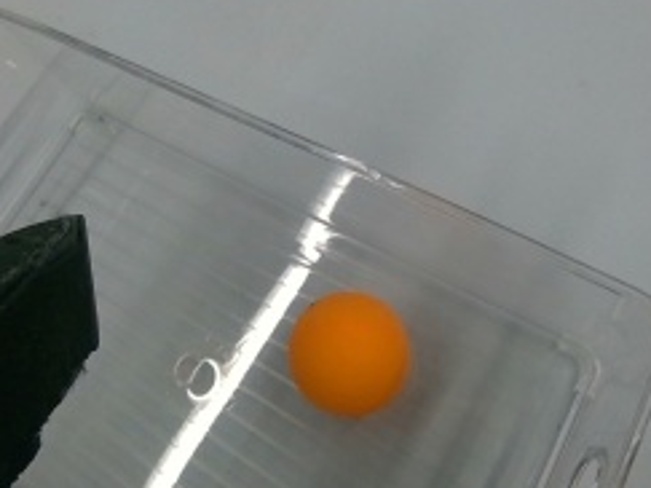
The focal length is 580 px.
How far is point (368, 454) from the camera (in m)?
0.206
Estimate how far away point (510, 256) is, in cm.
22.2
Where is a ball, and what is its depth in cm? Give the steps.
Pixel: (352, 352)
Edge pixels: (349, 290), (349, 416)
Size in the image = 416 - 290 = 126 px
True size: about 3.9 cm
Distance from the camera = focal length * true size / size in the image = 580 * 3.9 / 126 = 18.0 cm
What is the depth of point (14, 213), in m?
0.278
